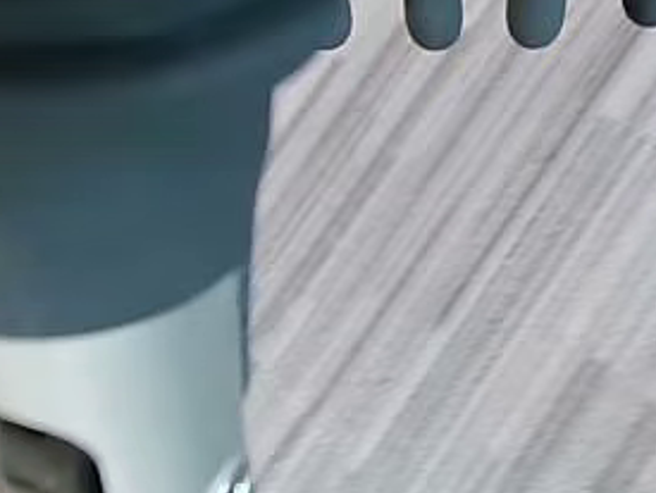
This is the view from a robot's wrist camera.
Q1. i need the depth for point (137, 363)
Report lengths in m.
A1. The scene depth at point (137, 363) is 0.062 meters.

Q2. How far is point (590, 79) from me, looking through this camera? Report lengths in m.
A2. The distance between the lens and point (590, 79) is 0.751 meters.

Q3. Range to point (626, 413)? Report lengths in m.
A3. Seen from the camera, point (626, 413) lies at a depth of 0.637 meters.

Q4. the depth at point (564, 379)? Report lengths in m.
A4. Looking through the camera, point (564, 379) is about 0.674 meters away.

